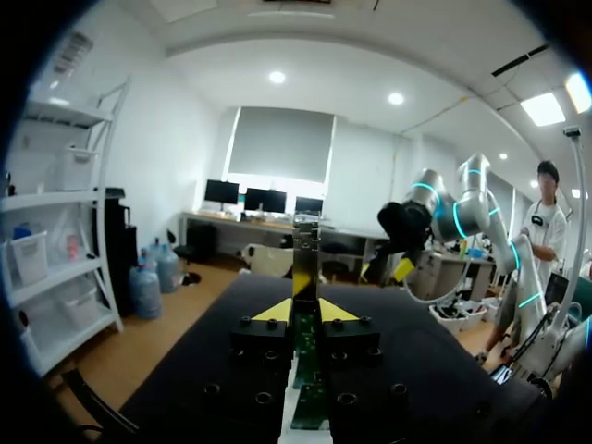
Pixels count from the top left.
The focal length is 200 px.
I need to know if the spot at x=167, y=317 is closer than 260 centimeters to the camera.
Yes.
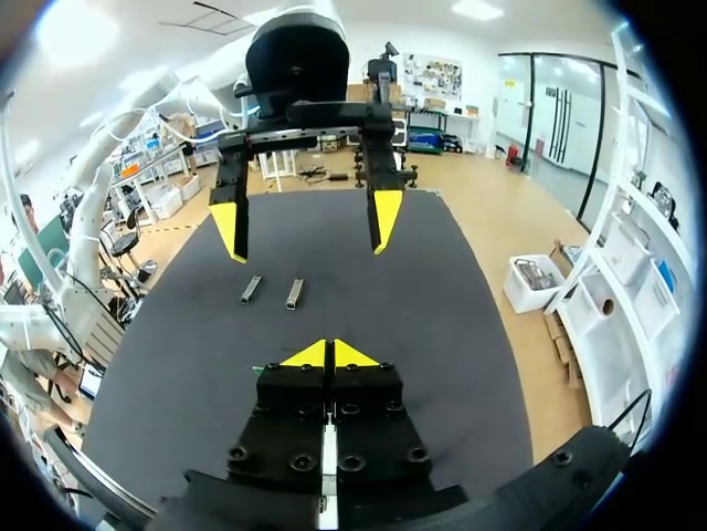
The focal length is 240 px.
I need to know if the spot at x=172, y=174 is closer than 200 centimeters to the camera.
No.
